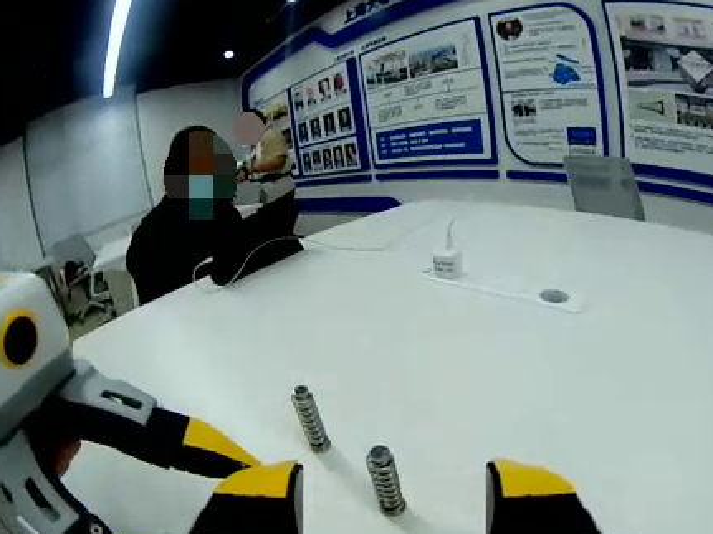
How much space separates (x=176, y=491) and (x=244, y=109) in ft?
17.036

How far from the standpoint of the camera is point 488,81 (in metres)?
1.959

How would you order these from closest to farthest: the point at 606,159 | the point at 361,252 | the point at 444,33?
the point at 361,252 < the point at 606,159 < the point at 444,33

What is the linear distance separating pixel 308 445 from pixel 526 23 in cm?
239.0

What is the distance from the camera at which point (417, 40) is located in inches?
87.12

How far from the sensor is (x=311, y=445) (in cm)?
24.3

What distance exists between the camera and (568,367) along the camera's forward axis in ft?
0.888

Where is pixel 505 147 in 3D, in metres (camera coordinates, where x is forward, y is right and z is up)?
(2.073, 0.964, 0.818)

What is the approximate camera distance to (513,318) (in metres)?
0.376

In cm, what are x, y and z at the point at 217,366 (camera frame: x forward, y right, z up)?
(39.0, -17.3, -11.7)

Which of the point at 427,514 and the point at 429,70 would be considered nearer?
the point at 427,514

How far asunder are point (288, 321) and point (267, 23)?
174.91 inches

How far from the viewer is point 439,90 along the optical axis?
2.264m

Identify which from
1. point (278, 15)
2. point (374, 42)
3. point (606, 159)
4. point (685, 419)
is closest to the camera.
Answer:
point (685, 419)

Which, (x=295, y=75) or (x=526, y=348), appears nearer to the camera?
(x=526, y=348)

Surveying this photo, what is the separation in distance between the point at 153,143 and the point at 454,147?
3.791 metres

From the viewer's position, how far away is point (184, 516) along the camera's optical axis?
0.185m

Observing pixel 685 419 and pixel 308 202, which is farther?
pixel 308 202

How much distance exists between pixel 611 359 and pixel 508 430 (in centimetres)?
14.4

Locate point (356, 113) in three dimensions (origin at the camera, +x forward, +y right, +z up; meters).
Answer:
(2.966, -0.029, 1.409)

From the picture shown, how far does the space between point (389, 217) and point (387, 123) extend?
2.014m

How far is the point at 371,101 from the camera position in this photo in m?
2.784

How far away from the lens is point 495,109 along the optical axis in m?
2.010
